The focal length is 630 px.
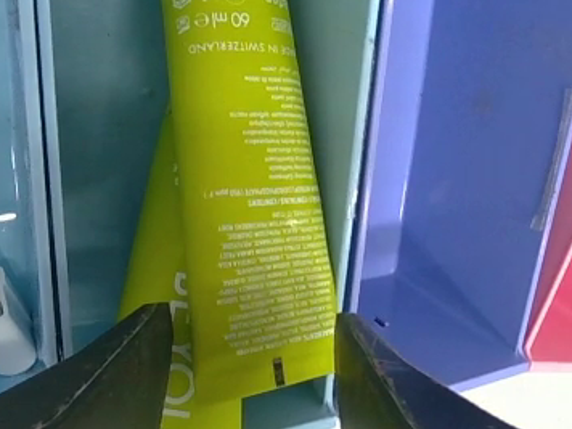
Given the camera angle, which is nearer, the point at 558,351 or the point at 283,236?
the point at 283,236

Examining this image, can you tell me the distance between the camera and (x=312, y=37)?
0.507ft

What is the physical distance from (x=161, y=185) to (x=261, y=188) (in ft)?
0.104

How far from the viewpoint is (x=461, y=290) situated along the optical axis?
233 mm

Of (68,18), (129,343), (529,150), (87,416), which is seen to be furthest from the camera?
(529,150)

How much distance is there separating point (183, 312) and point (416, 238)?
13.2cm

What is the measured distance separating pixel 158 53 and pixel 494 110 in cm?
11.0

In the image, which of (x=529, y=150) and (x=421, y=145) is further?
(x=421, y=145)

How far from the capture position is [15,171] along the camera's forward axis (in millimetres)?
184

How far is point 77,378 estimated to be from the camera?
3.73 inches

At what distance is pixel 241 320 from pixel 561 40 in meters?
0.129

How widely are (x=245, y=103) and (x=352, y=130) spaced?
0.97 inches

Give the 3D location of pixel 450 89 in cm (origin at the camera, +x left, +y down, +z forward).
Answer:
(-5.8, -4.4, 22.8)

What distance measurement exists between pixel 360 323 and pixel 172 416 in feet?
0.156

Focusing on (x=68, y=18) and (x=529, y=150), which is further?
(x=529, y=150)

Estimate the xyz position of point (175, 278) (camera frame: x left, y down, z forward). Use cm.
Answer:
(2.6, 1.5, 14.6)

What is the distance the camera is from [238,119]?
134mm

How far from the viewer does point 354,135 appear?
14.1cm

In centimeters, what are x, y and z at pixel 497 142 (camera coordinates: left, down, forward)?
(-7.0, -2.4, 21.3)

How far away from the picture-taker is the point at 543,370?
224 mm

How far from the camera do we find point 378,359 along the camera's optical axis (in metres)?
0.105

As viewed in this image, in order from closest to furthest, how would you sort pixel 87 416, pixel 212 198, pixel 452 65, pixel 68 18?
1. pixel 87 416
2. pixel 212 198
3. pixel 68 18
4. pixel 452 65

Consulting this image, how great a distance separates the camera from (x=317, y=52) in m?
0.153
